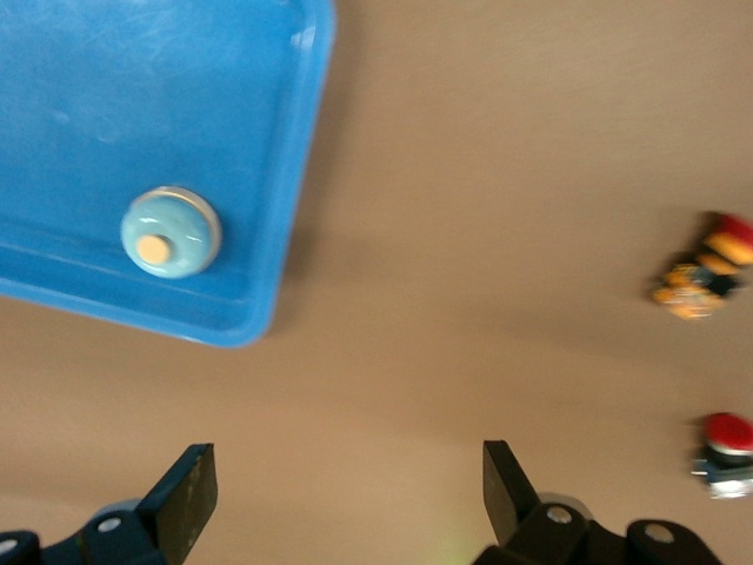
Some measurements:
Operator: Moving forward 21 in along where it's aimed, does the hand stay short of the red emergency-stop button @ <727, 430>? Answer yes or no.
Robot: No
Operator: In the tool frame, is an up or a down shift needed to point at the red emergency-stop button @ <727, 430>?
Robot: Down
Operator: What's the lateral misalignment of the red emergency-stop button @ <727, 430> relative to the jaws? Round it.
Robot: Right 0.32 m
